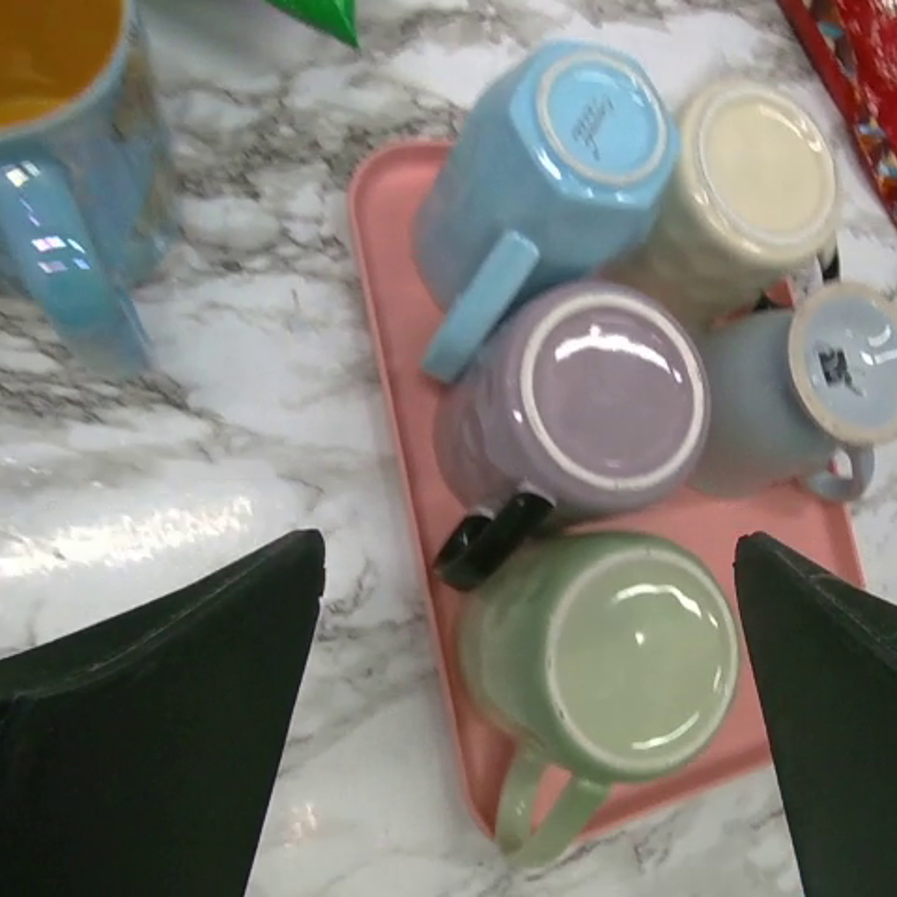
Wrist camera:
the pale green mug seen at (600, 643) left/right from fingers (mm; count right as positive): 20
approach-axis distance from the fingertips to the pale green mug seen at (600, 643) (mm): 23
the blue glazed mug seen at (559, 167) forward separation from the fingertips along the approach axis (mm): 137
L/R of the pink tray seen at (389, 187) w.r.t. gripper: left
depth of the pink tray seen at (389, 187) (mm): 322
